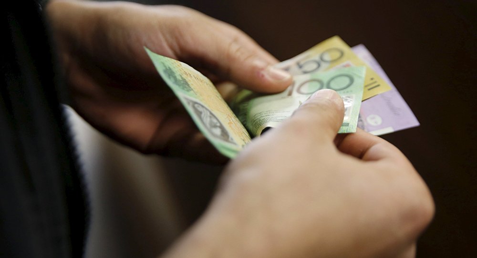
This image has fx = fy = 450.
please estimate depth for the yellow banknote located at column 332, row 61 about 0.326 meters
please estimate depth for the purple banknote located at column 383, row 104 about 0.288 meters
